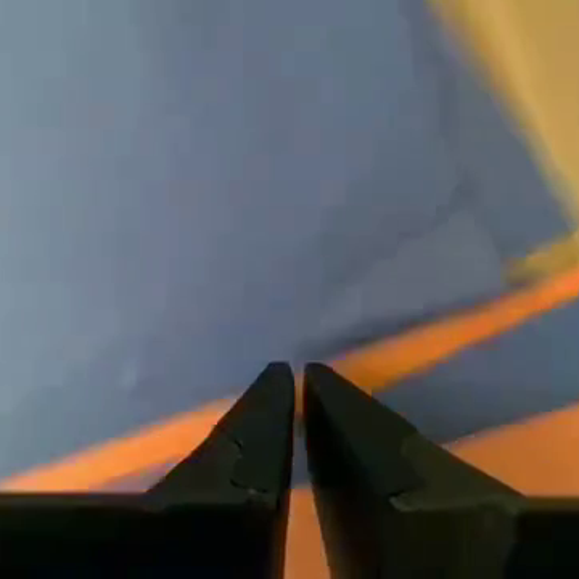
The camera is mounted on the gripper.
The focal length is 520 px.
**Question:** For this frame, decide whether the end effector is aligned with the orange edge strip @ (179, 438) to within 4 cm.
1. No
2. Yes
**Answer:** 2

